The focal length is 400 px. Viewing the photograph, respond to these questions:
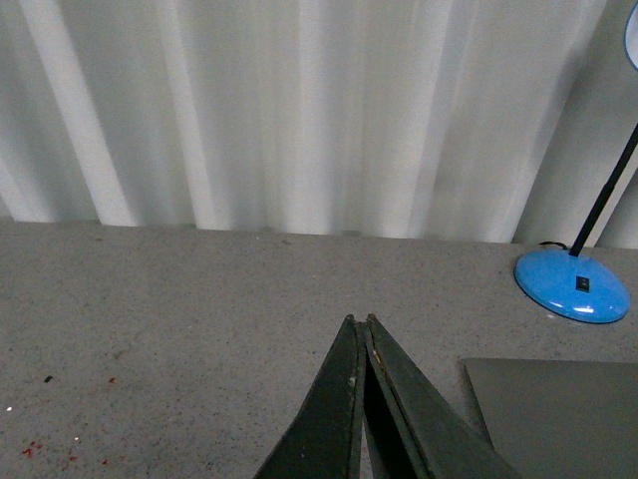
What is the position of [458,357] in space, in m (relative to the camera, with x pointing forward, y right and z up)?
(0.428, 0.150, -0.121)

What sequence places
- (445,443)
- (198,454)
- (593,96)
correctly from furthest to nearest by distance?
1. (593,96)
2. (198,454)
3. (445,443)

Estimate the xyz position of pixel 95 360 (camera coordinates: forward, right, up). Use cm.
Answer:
(40.8, -23.1, -11.9)

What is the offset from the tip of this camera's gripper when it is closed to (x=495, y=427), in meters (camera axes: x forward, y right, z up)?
(0.252, 0.150, -0.142)

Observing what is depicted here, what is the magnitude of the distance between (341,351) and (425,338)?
39.4 cm

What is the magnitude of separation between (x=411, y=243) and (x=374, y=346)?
1.783ft

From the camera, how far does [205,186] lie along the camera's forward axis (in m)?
0.57

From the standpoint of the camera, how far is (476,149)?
22.22 inches

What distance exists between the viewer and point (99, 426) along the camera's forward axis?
34.9 centimetres

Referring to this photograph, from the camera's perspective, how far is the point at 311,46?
457 millimetres

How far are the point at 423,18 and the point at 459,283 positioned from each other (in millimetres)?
327

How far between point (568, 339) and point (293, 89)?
17.38 inches

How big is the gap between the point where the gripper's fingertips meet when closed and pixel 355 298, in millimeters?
404

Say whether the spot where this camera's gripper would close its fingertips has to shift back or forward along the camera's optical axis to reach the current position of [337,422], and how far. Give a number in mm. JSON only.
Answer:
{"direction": "back", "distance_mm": 37}

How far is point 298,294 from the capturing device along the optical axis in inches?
19.90

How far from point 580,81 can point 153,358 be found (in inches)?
23.55

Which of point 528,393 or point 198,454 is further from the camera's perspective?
point 528,393

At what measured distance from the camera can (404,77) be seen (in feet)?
1.59

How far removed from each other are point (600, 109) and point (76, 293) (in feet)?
2.33

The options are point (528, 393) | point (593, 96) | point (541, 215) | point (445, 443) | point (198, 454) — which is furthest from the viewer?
point (541, 215)

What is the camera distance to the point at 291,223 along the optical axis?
611 millimetres

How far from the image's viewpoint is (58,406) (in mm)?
364

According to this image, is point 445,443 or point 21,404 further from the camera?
point 21,404

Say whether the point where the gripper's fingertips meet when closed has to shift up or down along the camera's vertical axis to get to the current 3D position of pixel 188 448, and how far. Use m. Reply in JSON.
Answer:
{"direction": "down", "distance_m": 0.151}

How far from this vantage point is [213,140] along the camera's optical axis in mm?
538

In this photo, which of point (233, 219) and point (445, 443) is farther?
point (233, 219)

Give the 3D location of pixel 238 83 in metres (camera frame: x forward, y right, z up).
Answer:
(0.505, -0.102, 0.206)
